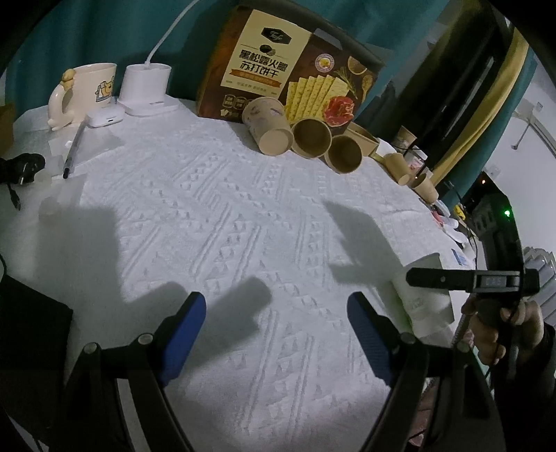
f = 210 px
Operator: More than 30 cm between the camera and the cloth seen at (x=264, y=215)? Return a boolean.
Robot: false
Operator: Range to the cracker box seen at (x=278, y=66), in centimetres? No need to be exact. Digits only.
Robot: 28
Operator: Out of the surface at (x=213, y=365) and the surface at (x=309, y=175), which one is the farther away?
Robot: surface at (x=309, y=175)
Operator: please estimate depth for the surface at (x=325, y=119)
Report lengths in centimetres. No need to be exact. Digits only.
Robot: 40
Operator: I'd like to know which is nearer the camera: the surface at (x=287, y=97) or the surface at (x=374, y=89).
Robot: surface at (x=287, y=97)
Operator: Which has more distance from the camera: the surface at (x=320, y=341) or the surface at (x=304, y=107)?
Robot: surface at (x=304, y=107)
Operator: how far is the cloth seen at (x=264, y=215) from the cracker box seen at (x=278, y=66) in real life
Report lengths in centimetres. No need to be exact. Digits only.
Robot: 27
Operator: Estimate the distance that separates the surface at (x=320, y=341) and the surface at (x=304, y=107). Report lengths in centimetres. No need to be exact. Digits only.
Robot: 40
